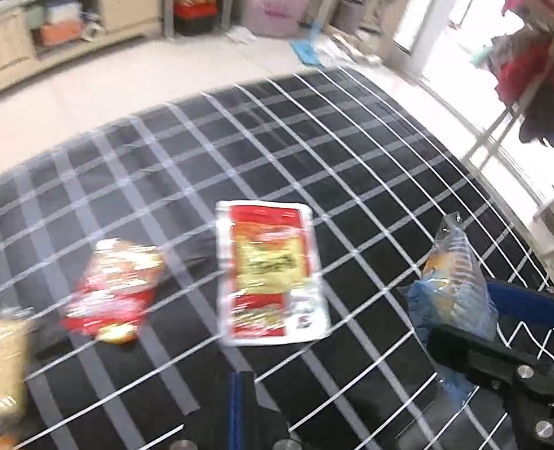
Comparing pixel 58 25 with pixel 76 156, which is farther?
pixel 58 25

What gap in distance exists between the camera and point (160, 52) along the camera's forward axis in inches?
49.64

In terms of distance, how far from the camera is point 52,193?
0.872 feet

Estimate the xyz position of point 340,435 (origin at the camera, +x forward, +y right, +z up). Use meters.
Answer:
(0.198, 0.047, -0.138)

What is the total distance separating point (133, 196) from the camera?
0.28 m

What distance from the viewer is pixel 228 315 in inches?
9.21

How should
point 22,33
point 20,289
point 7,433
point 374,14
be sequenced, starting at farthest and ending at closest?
1. point 374,14
2. point 22,33
3. point 20,289
4. point 7,433

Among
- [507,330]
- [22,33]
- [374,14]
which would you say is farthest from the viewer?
[374,14]

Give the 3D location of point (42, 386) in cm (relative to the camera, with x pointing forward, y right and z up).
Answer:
(17.3, -15.7, -10.3)

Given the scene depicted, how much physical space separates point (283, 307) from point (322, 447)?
0.339 ft

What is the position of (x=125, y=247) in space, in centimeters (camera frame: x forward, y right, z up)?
(24.9, -11.7, -1.5)

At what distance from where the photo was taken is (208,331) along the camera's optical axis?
8.82 inches

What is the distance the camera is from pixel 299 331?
0.24m

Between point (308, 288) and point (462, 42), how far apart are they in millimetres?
1895

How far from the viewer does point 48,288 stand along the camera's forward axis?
0.706 feet

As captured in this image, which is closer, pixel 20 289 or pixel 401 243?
pixel 20 289

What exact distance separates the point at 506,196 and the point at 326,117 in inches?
50.59

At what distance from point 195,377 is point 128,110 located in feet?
3.39

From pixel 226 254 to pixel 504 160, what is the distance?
170.8 centimetres

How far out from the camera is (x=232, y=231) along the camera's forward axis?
276mm

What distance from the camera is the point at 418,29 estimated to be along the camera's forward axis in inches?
59.00

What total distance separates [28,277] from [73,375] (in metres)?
0.09
